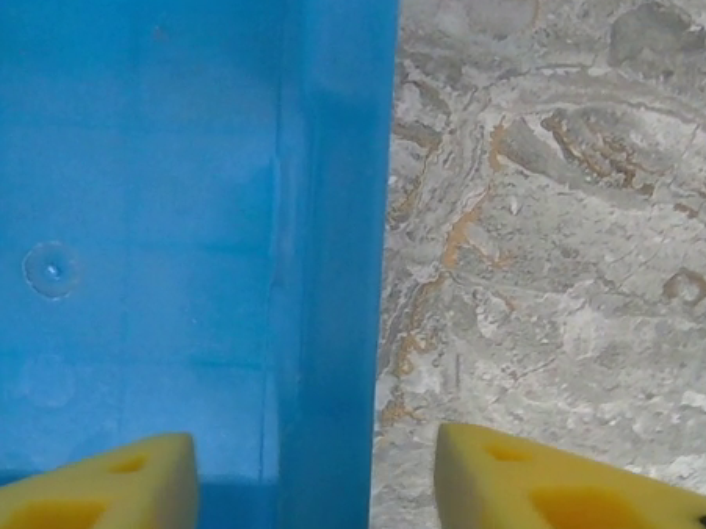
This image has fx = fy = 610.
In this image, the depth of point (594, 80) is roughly 18.7 centimeters.
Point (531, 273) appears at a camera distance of 19.1 centimeters.
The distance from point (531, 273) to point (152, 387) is 11.8 centimeters.
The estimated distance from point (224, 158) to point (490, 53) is 8.5 centimeters.
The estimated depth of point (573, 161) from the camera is 18.9 centimeters.
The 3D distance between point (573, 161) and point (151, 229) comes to 12.8 centimeters.
